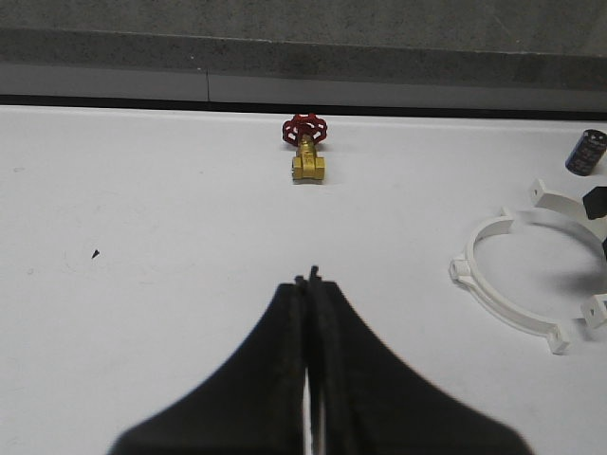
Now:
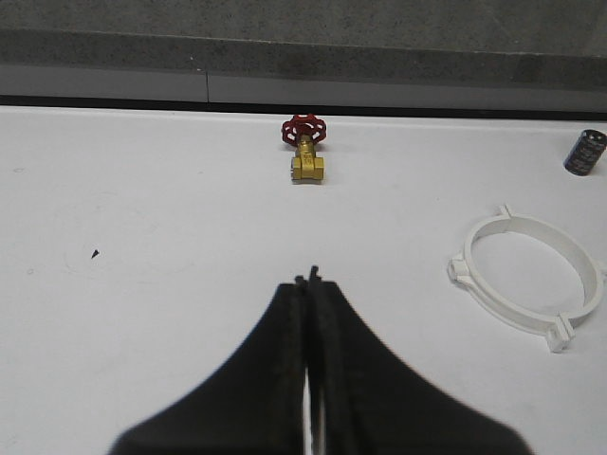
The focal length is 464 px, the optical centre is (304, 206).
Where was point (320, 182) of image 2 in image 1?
[320, 182]
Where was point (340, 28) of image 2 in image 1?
[340, 28]
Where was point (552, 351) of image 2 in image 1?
[553, 352]
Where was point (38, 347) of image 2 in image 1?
[38, 348]
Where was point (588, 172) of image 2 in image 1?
[589, 173]
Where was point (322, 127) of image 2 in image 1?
[323, 127]
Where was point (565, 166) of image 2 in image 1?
[567, 166]
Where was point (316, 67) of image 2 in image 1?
[317, 67]
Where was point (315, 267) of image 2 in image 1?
[315, 267]
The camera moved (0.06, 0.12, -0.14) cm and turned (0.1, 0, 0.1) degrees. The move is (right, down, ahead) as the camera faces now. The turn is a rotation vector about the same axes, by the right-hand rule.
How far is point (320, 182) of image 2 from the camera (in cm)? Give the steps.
Match in image 1: (320, 182)
Lens distortion: small
With the camera's turn undone = (320, 182) rotated by (-0.1, 0, -0.1) degrees = (320, 183)
Parallax in y = 183 − 182 = 1 px, too small to triangulate
Estimated depth ≈ 51.0 cm
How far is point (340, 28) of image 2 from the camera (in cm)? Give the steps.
Match in image 1: (340, 28)
Lens distortion: small
With the camera's turn undone = (340, 28) rotated by (-0.1, 0, -0.1) degrees = (340, 29)
Parallax in y = 29 − 28 = 1 px, too small to triangulate
Estimated depth ≈ 56.6 cm
